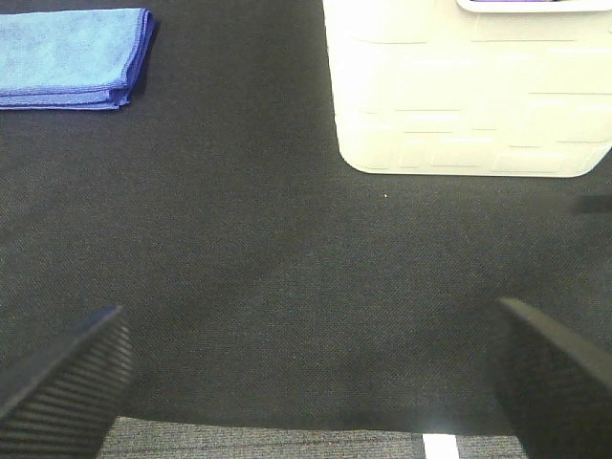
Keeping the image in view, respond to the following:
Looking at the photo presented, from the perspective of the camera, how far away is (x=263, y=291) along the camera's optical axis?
0.364m

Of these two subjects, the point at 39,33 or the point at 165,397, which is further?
the point at 39,33

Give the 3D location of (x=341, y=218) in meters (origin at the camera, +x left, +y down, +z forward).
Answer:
(-0.030, 0.005, 0.396)

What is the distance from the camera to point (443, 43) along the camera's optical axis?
0.286 m

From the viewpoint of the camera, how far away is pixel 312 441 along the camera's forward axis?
1.010 ft

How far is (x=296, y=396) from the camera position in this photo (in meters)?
0.323

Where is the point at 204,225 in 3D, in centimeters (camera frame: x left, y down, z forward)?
(8.5, 1.0, 39.8)

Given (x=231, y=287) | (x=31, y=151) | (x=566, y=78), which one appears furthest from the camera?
(x=31, y=151)

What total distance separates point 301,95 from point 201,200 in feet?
0.498

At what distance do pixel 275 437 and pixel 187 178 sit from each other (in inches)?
8.92

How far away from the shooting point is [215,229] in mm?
395

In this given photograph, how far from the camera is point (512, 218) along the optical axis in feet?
1.282

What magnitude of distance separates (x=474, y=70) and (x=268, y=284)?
0.682 ft

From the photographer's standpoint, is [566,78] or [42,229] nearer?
[566,78]

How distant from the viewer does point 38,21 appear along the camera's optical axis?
531mm

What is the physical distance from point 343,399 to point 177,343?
4.86 inches

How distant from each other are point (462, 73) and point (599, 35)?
0.075m

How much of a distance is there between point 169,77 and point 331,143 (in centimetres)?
18.9

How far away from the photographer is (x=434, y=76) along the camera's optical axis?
1.016 feet

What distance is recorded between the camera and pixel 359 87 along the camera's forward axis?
12.76 inches

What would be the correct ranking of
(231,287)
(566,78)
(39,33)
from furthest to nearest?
1. (39,33)
2. (231,287)
3. (566,78)

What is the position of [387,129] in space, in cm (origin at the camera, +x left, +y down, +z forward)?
(-6.1, -6.3, 36.0)

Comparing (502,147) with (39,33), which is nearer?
(502,147)
